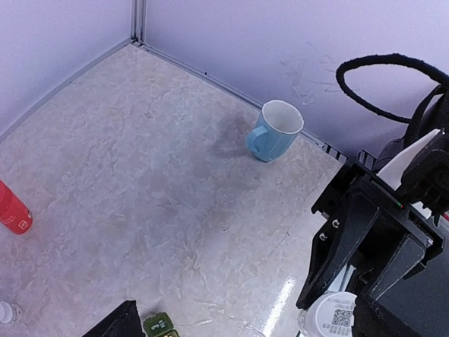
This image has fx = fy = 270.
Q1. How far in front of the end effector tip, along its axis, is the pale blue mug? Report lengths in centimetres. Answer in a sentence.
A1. Depth-wise, along the approach, the pale blue mug lies in front of the fingers by 39.0 cm.

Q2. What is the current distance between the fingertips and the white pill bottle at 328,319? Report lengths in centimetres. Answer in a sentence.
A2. From the fingertips, the distance to the white pill bottle at 328,319 comes to 4.3 cm.

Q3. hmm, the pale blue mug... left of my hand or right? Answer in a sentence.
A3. To bring the tool in line with the pale blue mug, nudge it right.

